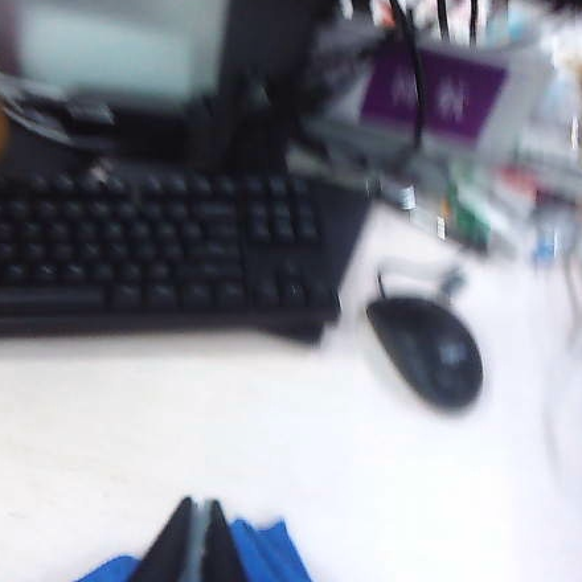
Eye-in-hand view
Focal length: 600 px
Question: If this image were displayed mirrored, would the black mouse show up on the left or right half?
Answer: left

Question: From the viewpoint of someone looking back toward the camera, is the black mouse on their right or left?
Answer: left

